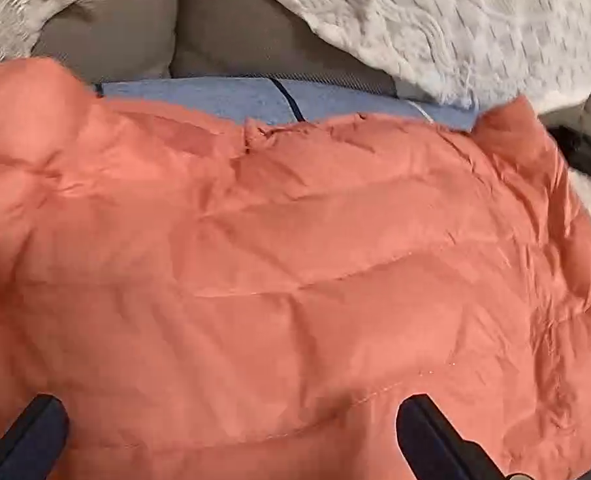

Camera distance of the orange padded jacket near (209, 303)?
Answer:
14.4 centimeters
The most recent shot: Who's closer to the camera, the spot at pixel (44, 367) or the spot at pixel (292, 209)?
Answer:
The spot at pixel (44, 367)
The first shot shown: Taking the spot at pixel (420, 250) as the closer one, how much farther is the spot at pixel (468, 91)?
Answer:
25.9 centimeters
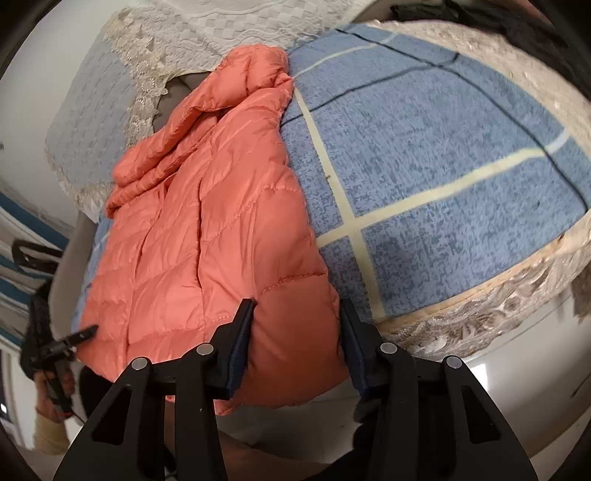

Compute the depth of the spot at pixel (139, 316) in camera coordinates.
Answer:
15.2 centimeters
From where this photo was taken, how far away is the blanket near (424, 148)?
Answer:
11.5 centimeters
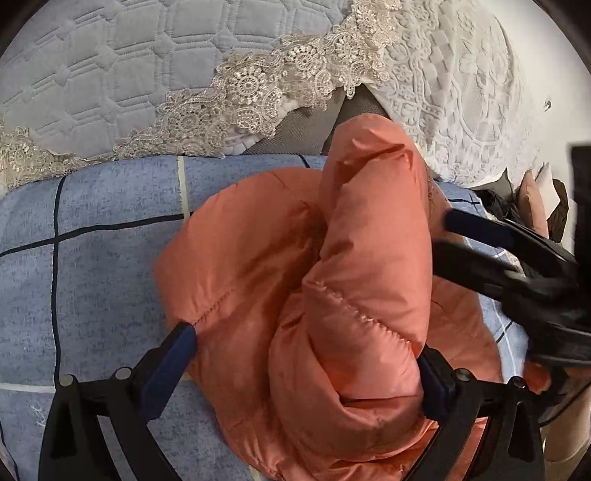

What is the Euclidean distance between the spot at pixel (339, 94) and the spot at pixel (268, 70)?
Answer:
12.2 centimeters
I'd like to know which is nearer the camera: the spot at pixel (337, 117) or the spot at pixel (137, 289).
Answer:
The spot at pixel (137, 289)
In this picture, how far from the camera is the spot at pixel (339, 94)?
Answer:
28.3 centimeters
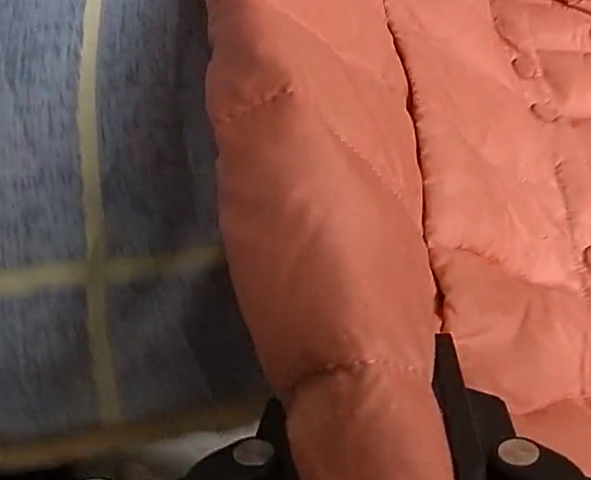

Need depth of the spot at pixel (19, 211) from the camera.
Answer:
14.9 centimeters
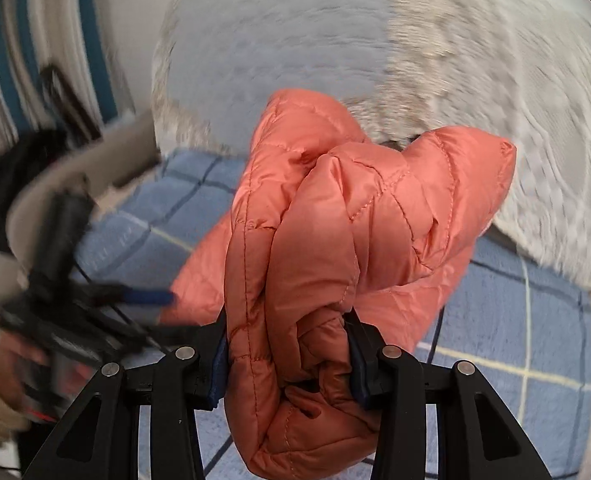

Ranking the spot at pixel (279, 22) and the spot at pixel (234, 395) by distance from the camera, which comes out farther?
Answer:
The spot at pixel (279, 22)
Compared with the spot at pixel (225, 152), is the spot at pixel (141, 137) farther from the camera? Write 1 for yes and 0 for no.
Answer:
1
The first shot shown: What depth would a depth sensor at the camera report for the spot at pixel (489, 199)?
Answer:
22.2 centimeters
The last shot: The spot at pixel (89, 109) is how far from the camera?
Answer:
91.4 centimeters
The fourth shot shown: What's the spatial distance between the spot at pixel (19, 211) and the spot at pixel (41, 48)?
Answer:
6.2 centimeters
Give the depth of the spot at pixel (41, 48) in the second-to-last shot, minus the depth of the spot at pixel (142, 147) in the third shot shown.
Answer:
-4.8 centimeters
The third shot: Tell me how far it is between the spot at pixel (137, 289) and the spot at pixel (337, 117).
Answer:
38.2 centimeters
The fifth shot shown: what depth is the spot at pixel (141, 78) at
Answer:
96.5 centimeters
